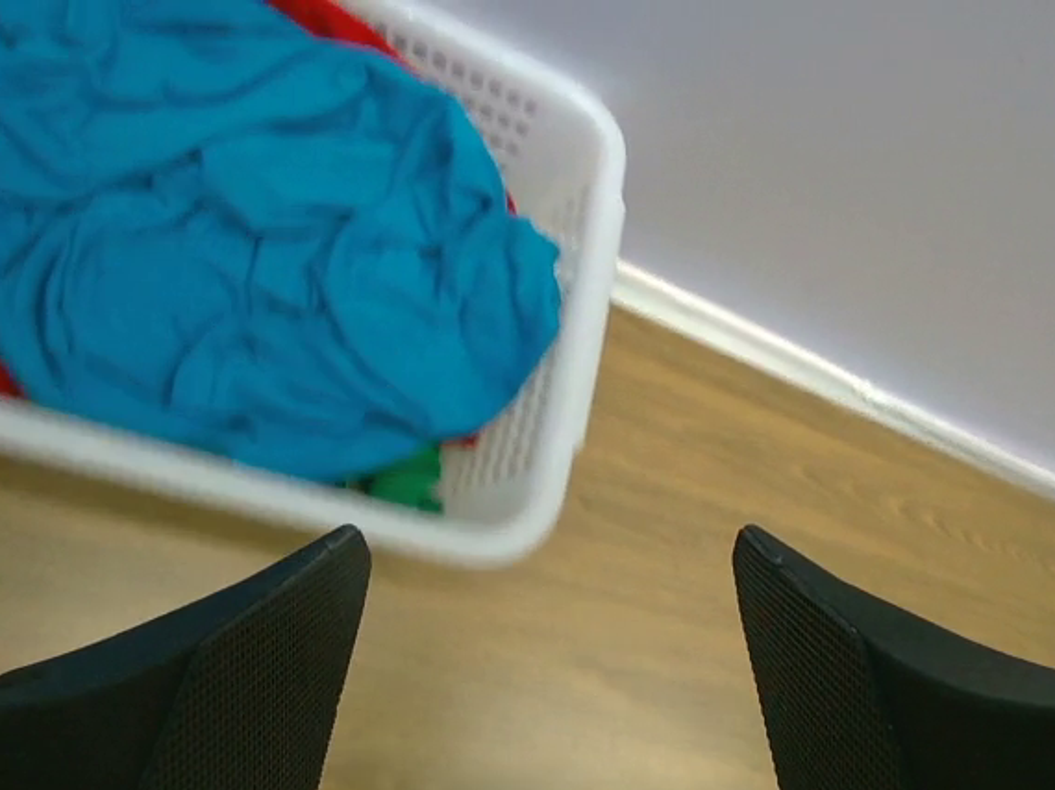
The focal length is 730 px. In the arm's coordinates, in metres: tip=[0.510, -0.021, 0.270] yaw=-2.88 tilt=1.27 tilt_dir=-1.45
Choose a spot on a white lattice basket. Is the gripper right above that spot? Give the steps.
White lattice basket: at (554, 137)
Spot straight below the gripper: (359, 652)
Offset right in the image ≈ 0.059 m
Offset up in the image ≈ 0.264 m
Image right, in the arm's axes = (cos(yaw), sin(yaw)) = (cos(-2.88), sin(-2.88)) = (-0.966, -0.259)
Image up, in the arm's axes = (-sin(yaw), cos(yaw)) = (0.259, -0.966)
Move = offset right × image right + offset up × image up = 0.059 × (-0.966, -0.259) + 0.264 × (0.259, -0.966) = (0.011, -0.270) m
Goal = tip + move = (0.510, -0.021) + (0.011, -0.270) = (0.521, -0.291) m
Distance to move = √(0.011² + (-0.270)²) = 0.270 m
Lined up (within 0.02 m)? 0.270 ≥ 0.02, so no
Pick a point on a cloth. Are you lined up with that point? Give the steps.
Cloth: at (258, 258)
Spot straight below the gripper: (359, 652)
Offset right in the image ≈ -0.073 m
Offset up in the image ≈ 0.163 m
Image right, in the arm's axes = (cos(yaw), sin(yaw)) = (cos(-2.88), sin(-2.88)) = (-0.966, -0.259)
Image up, in the arm's axes = (-sin(yaw), cos(yaw)) = (0.259, -0.966)
Move = offset right × image right + offset up × image up = -0.073 × (-0.966, -0.259) + 0.163 × (0.259, -0.966) = (0.113, -0.139) m
Goal = tip + move = (0.510, -0.021) + (0.113, -0.139) = (0.623, -0.160) m
Distance to move = √(0.113² + (-0.139)²) = 0.179 m
Lined up (within 0.02 m)? 0.179 ≥ 0.02, so no
